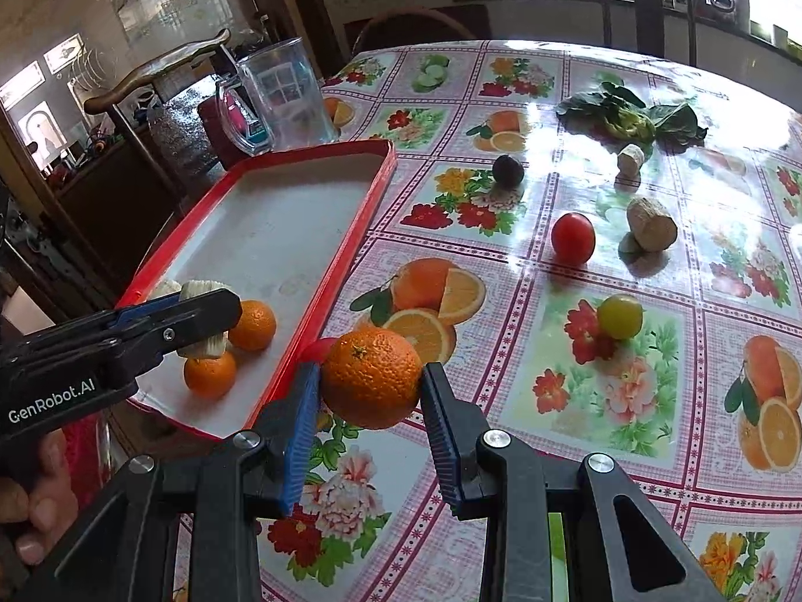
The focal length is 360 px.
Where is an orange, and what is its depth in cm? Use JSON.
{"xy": [370, 376], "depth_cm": 10.9}
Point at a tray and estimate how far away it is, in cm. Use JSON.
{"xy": [279, 231], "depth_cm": 32.4}
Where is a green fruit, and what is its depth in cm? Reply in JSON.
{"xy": [619, 313], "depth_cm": 15.6}
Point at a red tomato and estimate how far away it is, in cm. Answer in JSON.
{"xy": [574, 233], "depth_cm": 19.5}
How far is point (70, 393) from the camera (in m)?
0.075
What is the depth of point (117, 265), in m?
1.065
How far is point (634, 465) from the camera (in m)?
0.118
